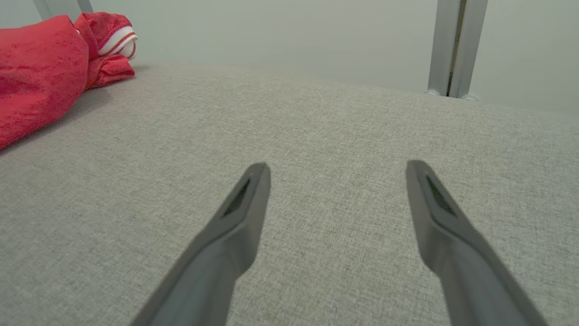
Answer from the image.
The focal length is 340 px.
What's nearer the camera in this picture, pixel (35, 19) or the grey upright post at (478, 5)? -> The grey upright post at (478, 5)
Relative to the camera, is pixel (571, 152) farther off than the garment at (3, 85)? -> No
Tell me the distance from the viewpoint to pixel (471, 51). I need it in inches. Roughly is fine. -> About 22 in
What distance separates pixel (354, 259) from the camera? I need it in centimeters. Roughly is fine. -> About 17 cm
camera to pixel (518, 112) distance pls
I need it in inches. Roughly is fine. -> About 11 in
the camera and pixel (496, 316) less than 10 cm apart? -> Yes
